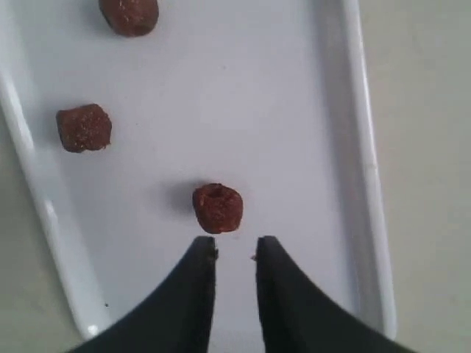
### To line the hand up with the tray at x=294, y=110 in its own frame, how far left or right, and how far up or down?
1.1 inches right, 1.4 inches up

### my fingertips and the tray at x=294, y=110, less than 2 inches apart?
No

